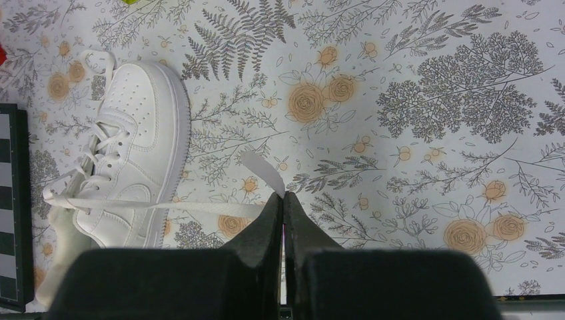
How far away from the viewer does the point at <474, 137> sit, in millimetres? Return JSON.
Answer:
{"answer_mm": 288}
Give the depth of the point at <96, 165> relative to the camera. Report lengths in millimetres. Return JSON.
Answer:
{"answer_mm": 300}
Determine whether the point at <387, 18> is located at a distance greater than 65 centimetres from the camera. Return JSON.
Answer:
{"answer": false}
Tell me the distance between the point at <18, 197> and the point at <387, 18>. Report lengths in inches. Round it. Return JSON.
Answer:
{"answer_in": 22}
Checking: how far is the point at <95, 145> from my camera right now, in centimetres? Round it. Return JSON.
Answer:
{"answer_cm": 31}
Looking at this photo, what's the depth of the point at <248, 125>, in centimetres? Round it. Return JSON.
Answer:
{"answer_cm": 35}
